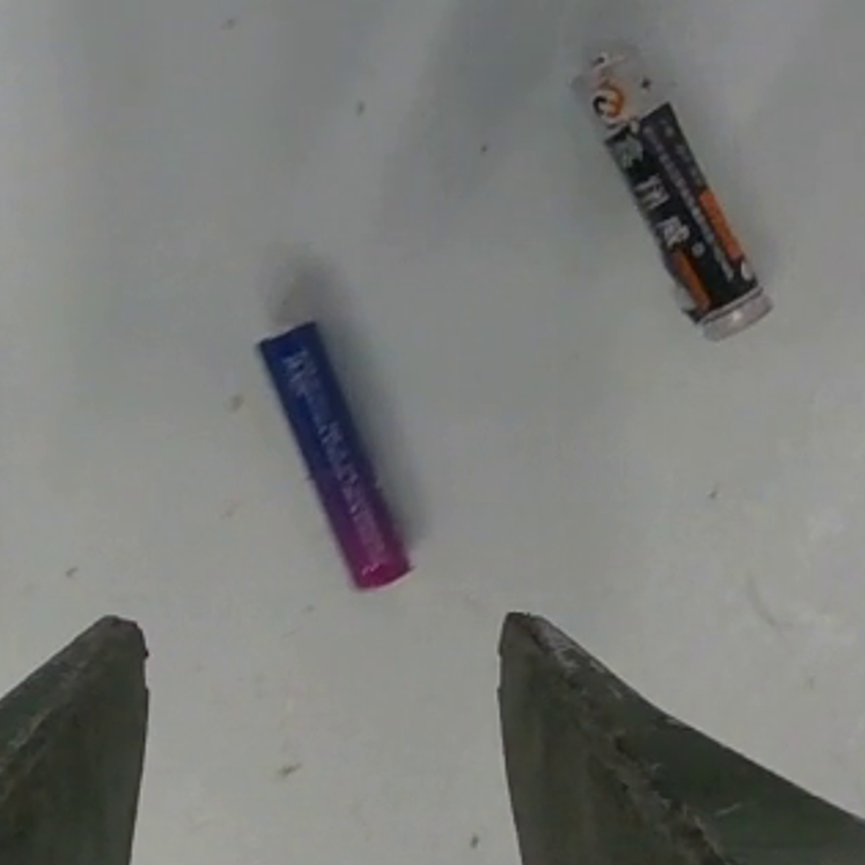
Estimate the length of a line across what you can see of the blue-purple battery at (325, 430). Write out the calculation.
Actual span ≈ 4.3 cm
Endpoints: (285, 330), (386, 582)
Span in the image = √((386 - 285)² + (582 - 330)²) = 271 px
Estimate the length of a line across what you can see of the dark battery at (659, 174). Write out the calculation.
Actual span ≈ 4.3 cm
Endpoints: (599, 55), (740, 332)
Span in the image = √((740 - 599)² + (332 - 55)²) = 311 px
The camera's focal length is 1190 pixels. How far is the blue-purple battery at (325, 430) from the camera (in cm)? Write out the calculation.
Depth = focal length × actual span / span in the image = 1190 × 4.3 / 271 = 18.9 cm
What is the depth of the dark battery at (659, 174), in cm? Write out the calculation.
Depth = focal length × actual span / span in the image = 1190 × 4.3 / 311 = 16.5 cm
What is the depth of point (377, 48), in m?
0.173
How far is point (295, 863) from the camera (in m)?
0.215
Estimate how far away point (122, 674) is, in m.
0.129
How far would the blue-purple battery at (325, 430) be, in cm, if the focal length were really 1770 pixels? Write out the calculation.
Depth = focal length × actual span / span in the image = 1770 × 4.3 / 271 = 28.1 cm
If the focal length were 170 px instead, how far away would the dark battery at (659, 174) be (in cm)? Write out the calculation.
Depth = focal length × actual span / span in the image = 170 × 4.3 / 311 = 2.4 cm
